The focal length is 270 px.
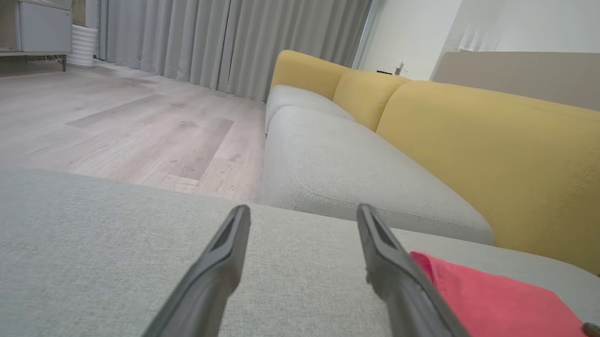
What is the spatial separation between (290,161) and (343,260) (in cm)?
44.1

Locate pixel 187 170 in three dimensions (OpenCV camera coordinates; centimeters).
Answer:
(-50.5, 0.8, 123.3)

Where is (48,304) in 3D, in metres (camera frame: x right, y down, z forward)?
(-0.164, 0.089, 0.165)

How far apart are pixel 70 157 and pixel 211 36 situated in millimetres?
2668

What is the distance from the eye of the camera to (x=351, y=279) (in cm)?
26.2

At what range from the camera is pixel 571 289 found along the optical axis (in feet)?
1.230

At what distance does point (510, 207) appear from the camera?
693mm

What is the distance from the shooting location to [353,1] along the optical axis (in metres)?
3.309

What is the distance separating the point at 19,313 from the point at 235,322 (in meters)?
0.135

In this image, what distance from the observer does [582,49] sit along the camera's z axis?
1.150 metres

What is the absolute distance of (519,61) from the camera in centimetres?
116.8

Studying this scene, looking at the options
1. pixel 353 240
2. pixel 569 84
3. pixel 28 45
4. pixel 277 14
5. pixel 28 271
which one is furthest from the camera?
pixel 277 14

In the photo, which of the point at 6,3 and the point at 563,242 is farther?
the point at 6,3

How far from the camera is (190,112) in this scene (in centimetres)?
216.2

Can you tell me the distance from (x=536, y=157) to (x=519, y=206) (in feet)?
0.425

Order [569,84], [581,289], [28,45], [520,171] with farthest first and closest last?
[28,45] → [569,84] → [520,171] → [581,289]

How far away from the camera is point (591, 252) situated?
2.057 feet

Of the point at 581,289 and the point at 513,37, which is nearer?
the point at 581,289

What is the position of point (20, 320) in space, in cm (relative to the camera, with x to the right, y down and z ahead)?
(-17.1, 9.2, 15.1)

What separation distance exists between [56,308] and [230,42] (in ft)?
11.735

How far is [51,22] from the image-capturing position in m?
1.996

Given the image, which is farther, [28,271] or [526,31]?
[526,31]

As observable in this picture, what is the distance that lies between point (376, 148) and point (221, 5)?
303.8cm
